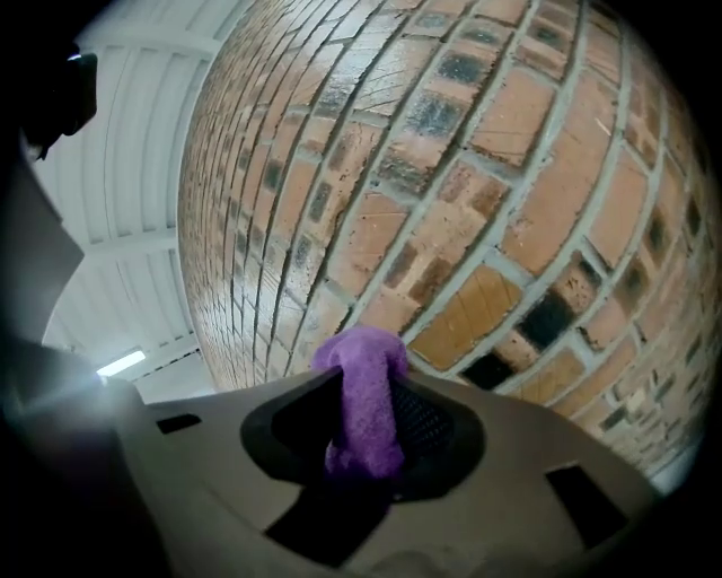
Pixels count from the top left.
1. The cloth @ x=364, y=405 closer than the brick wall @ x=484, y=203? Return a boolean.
True
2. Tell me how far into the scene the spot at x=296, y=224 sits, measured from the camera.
~8.2 inches
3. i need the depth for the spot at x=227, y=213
~12.2 inches
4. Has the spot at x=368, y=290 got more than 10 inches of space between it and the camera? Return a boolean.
False
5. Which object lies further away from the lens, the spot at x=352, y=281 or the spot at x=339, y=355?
The spot at x=352, y=281
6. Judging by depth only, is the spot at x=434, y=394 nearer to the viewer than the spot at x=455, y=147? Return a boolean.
True
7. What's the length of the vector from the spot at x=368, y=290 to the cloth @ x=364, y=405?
~4.4 inches
